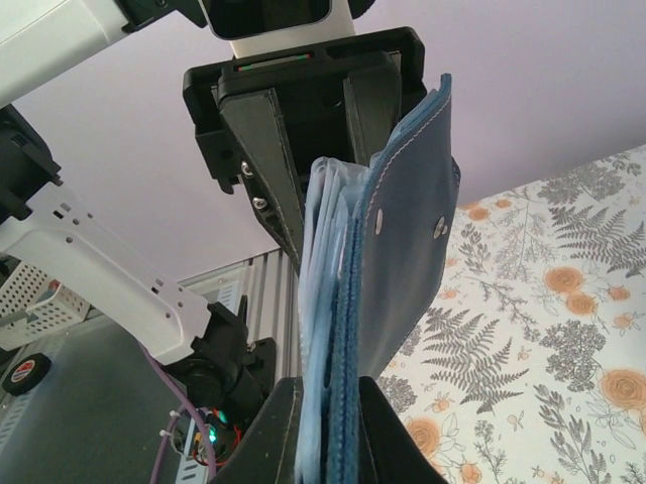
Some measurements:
[request] Judging by depth only, is the spot at (578, 426) nearer to the viewer than the spot at (282, 87)?
[reply] Nope
[request] Judging from the image, how far is the spot at (241, 76) from the spot at (33, 464) (meters)? Number only.
[reply] 0.686
[request] The spot at (241, 76) is how far from the camera (meters)? Number only.
[reply] 0.168
